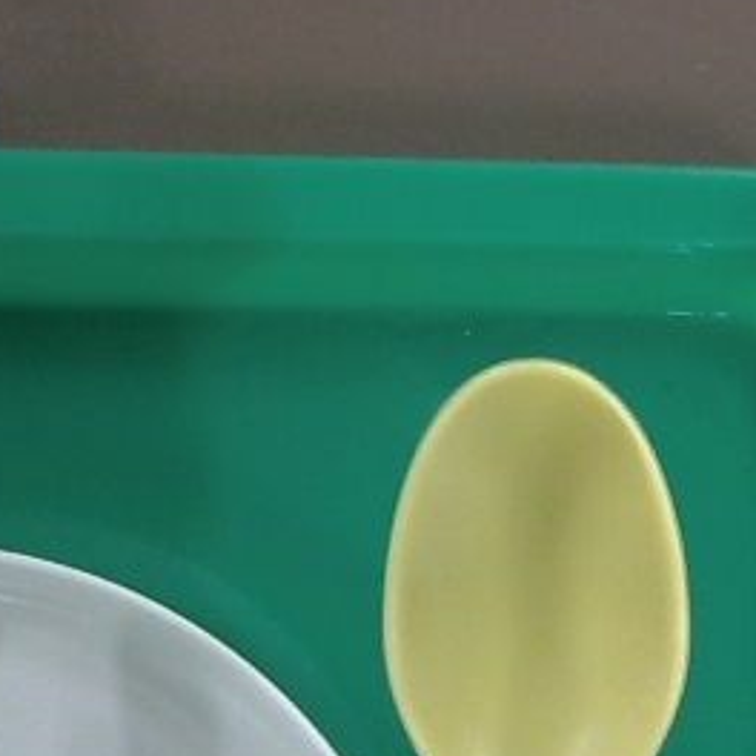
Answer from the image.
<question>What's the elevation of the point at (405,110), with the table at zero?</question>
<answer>Its height is 0.0 cm.</answer>
